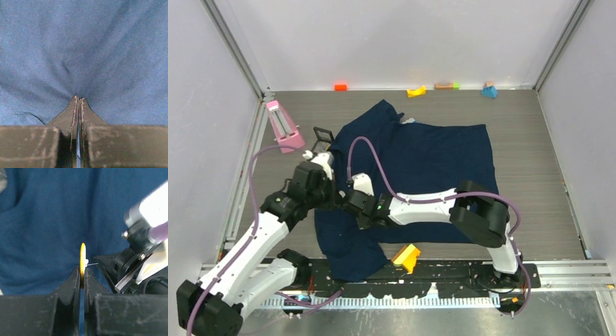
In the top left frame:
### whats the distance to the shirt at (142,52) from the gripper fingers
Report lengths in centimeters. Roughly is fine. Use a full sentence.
The distance separating the shirt at (142,52) from the fingertips is 7cm.

